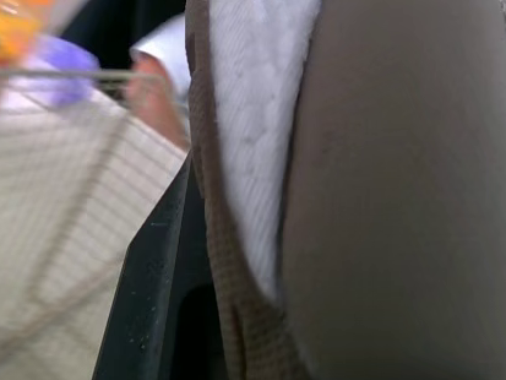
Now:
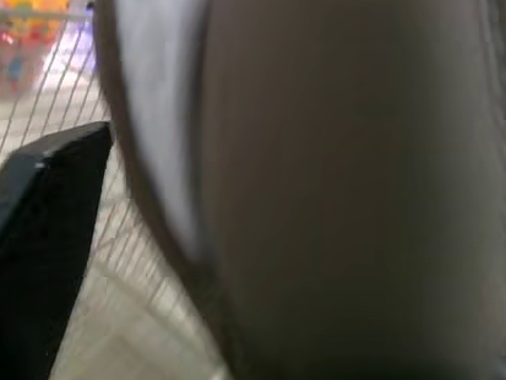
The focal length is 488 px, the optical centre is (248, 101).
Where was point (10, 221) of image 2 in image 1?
on the gripper
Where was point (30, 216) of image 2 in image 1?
on the gripper
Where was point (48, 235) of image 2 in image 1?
on the gripper
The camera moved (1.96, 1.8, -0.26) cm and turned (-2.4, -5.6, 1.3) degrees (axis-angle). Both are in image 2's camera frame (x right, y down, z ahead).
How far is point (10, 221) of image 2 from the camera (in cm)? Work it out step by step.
In image 1: it moves with the camera, so can't triangulate
Depth by eye ≈ 6.3 cm
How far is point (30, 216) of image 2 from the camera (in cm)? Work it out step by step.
In image 1: it moves with the camera, so can't triangulate
Depth by eye ≈ 6.7 cm
